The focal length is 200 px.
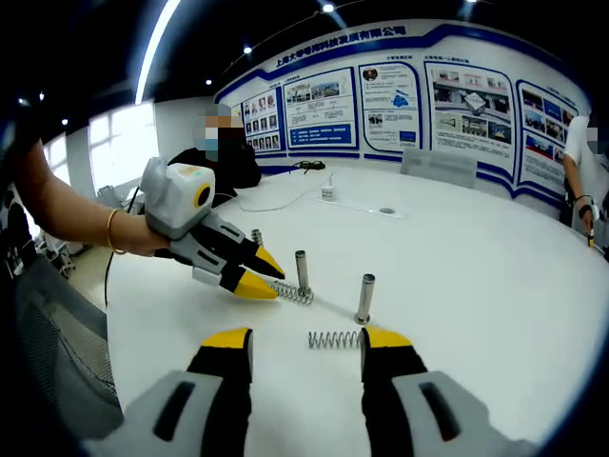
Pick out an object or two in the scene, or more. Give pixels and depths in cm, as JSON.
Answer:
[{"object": "spring", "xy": [335, 339], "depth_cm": 17.5}]

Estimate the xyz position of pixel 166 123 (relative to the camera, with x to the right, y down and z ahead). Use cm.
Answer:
(-317.9, -251.5, 311.8)

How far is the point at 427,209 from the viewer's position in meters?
0.466

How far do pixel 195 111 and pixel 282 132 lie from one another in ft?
8.906

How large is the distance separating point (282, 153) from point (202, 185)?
3144 mm

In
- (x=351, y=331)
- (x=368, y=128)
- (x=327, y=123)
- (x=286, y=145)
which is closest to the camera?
(x=351, y=331)

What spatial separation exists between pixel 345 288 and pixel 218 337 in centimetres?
18.6

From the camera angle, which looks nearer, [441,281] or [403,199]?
[441,281]

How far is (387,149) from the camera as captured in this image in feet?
6.400

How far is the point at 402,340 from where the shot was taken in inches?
3.05

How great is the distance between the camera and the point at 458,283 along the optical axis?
0.216 m

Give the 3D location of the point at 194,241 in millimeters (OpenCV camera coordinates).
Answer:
(-122, 6, 192)

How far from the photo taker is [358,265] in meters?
0.283

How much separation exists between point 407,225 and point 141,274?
0.551m

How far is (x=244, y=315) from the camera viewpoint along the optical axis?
0.208m

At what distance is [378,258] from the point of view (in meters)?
0.293

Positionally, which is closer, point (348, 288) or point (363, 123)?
point (348, 288)

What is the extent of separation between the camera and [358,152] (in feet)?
7.247
